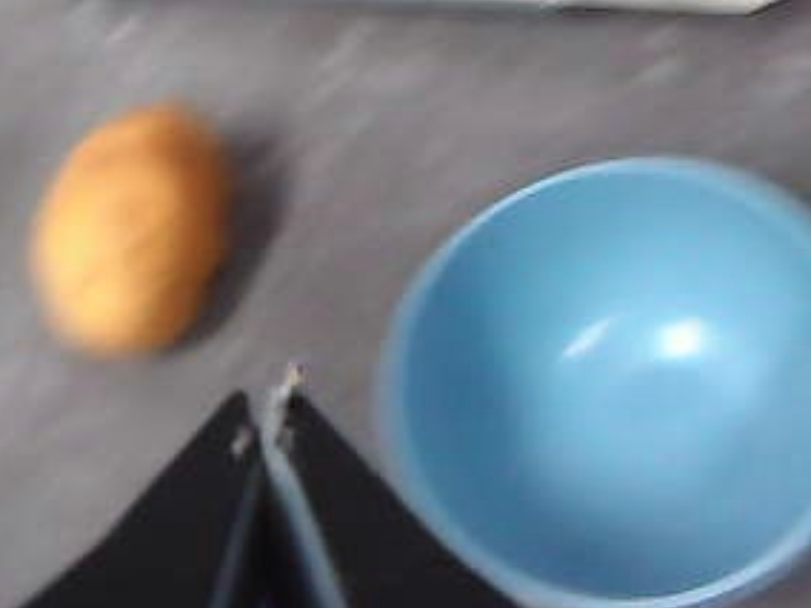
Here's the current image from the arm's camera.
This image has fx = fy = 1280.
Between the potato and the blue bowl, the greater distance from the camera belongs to the potato.
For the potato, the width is 6.6 centimeters.
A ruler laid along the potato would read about 9.2 centimeters.
